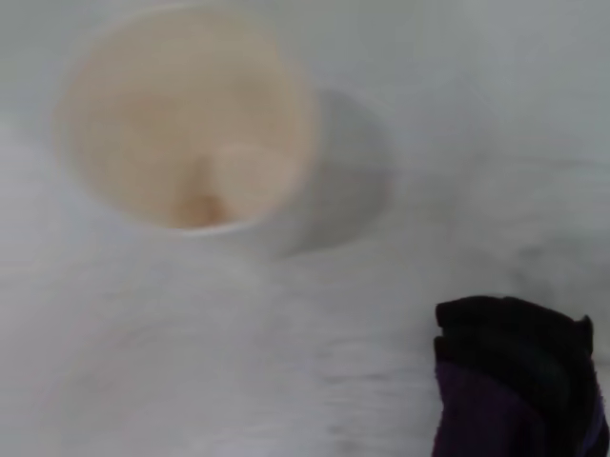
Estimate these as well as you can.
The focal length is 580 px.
Distance of the spot at column 392, row 17 from the lens?
A: 18.5 inches
B: 12.6 inches
C: 27.3 inches
B
i need the depth for the spot at column 404, row 268
A: 54.1 inches
B: 118.0 inches
C: 11.4 inches
D: 24.8 inches
C
From the viewpoint of this shot, is the spot at column 333, row 402 under 4.6 inches away?
A: Yes
B: No
B
is the camera less than 30 inches away from the spot at column 311, row 324
A: No
B: Yes
B
